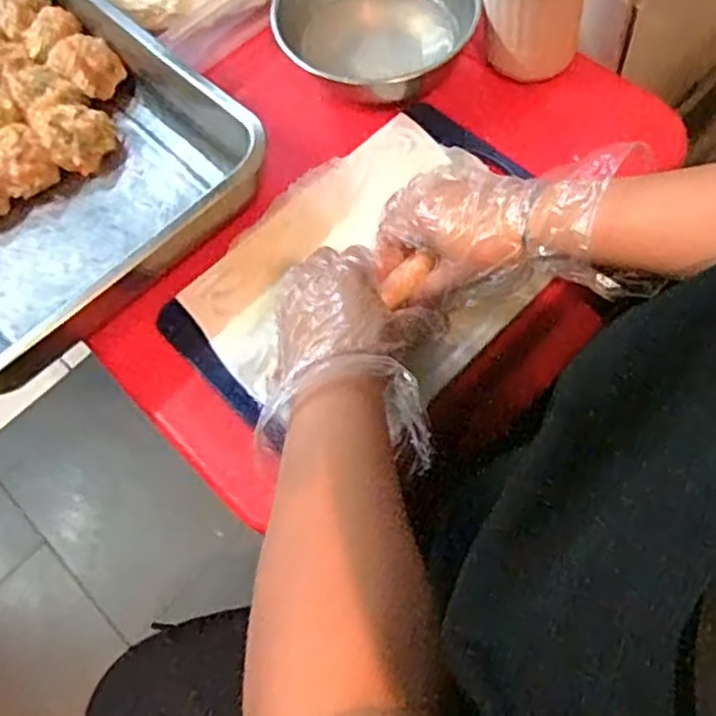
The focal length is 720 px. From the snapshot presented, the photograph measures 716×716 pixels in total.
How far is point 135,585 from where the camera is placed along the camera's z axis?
1.088m

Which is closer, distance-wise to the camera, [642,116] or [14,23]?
[642,116]

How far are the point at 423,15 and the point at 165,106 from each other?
0.823 feet

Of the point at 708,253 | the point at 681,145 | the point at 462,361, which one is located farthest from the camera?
the point at 681,145

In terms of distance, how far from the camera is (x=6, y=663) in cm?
106.5

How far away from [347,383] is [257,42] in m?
0.407

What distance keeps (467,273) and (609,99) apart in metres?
0.257

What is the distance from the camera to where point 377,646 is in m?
0.267

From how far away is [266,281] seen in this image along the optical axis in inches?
21.75

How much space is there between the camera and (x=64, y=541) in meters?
1.124

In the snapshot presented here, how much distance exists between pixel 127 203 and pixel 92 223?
0.032 m

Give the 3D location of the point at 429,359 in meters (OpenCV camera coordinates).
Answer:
(0.052, -0.001, 0.505)

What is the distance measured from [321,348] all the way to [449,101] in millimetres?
301

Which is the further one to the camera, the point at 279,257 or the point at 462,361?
the point at 279,257

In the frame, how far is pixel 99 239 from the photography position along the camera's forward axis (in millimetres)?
595

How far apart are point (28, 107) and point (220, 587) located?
0.685 m

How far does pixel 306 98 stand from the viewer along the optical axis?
2.074 ft

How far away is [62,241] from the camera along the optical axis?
23.63 inches

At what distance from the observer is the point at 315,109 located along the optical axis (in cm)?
63.3

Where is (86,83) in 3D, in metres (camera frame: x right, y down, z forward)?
(-0.235, -0.244, 0.635)

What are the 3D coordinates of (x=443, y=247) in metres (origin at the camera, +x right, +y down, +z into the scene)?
(0.057, -0.074, 0.461)

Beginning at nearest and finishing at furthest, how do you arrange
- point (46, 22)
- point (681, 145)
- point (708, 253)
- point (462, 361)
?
point (708, 253) < point (462, 361) < point (681, 145) < point (46, 22)

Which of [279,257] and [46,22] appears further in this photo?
[46,22]
